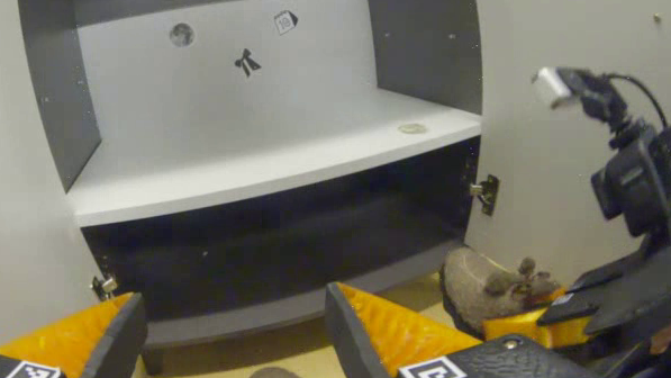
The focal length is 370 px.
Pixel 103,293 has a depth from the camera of 11.2 inches.
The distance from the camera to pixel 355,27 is 22.9 inches.
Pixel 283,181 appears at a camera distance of 12.9 inches.
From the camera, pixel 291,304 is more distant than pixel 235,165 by 2.4 inches.
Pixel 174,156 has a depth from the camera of 15.3 inches.
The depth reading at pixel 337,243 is 20.5 inches.
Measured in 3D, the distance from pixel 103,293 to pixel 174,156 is 7.8 inches.
